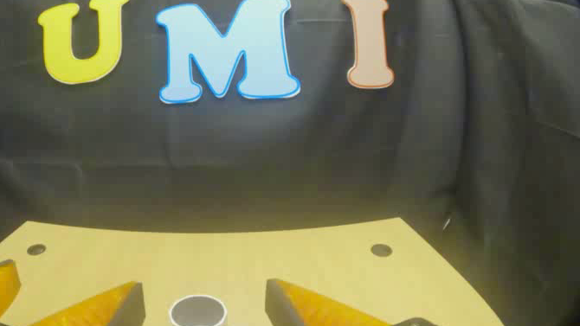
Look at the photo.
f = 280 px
How far from the camera would you say the cup at column 197, row 323 is in centimeters? Answer: 34
Please tell me the depth of the spot at pixel column 196, row 46 as seen from the camera. In centimeters, please. Answer: 59
How far is the spot at pixel column 18, row 235 from where the picture was taken in centimeters? Answer: 43
